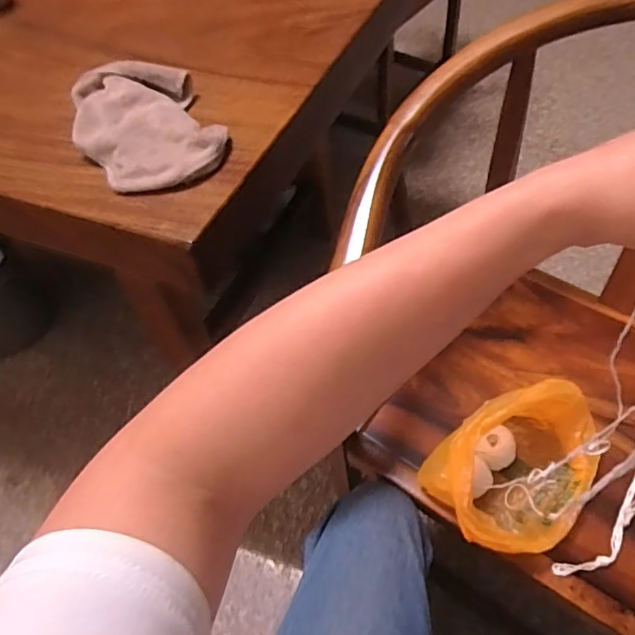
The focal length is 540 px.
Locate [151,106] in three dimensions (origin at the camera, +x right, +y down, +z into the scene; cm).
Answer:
(-15.4, -20.0, 54.5)

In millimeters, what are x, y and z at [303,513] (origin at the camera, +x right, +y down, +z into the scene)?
(-23, 403, 1124)

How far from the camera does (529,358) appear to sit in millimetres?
743

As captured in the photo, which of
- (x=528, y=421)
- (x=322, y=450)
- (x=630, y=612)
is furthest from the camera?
(x=528, y=421)

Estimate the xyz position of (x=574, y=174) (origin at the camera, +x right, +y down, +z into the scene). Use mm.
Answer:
(105, -58, 210)

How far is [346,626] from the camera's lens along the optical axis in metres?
0.524

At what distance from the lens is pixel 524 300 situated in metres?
0.792

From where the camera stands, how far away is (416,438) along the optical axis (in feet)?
2.366

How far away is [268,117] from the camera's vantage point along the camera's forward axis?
22.62 inches

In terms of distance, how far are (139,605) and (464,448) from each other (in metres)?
0.429

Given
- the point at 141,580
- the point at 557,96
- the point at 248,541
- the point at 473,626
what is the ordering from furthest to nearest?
the point at 557,96, the point at 248,541, the point at 473,626, the point at 141,580

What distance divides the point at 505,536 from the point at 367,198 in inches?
15.29

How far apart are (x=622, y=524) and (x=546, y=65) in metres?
1.617

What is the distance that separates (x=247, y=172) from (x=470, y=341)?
0.404 metres

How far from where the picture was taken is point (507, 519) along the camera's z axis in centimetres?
61.0

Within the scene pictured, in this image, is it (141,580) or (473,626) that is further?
(473,626)

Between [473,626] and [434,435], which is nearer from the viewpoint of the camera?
[434,435]

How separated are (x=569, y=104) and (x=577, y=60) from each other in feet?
1.544

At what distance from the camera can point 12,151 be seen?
1.845 ft

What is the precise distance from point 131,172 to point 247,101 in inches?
6.21

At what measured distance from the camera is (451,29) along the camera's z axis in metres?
1.709

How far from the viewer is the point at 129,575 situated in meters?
0.195

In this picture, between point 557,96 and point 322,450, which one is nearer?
point 322,450
